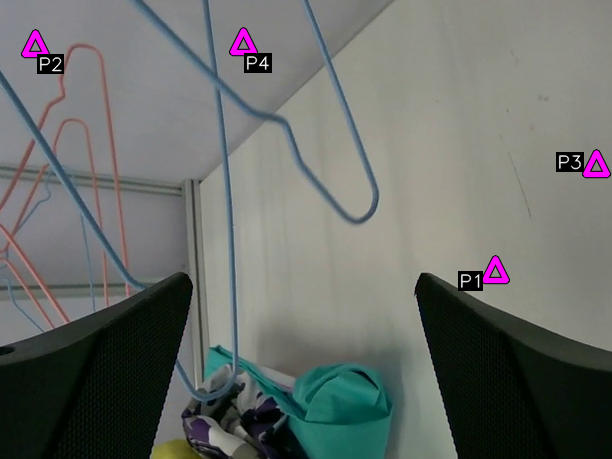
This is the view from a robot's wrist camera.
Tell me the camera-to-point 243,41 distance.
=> 59.3 centimeters
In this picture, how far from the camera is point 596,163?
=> 32.0 centimeters
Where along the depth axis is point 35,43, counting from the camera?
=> 55.1 centimeters
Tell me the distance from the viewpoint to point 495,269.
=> 38.5 centimeters
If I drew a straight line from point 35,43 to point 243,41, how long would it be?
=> 29.5 centimeters
